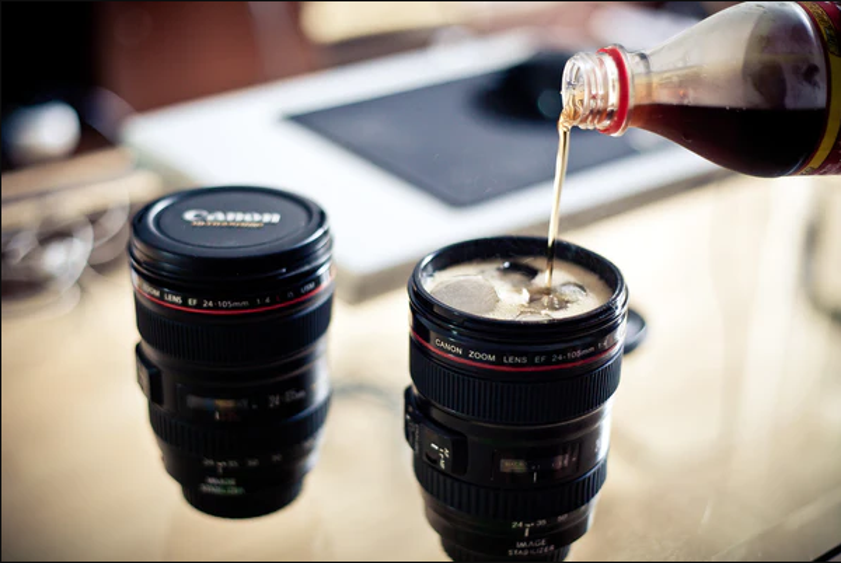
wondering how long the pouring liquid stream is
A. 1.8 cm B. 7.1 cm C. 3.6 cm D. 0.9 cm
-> B
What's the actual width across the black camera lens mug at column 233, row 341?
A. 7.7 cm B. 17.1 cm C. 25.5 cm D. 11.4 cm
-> A
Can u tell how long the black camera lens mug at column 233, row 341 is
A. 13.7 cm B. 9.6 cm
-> A
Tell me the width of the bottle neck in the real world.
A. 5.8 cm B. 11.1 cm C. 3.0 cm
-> C
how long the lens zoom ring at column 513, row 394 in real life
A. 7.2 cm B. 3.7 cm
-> A
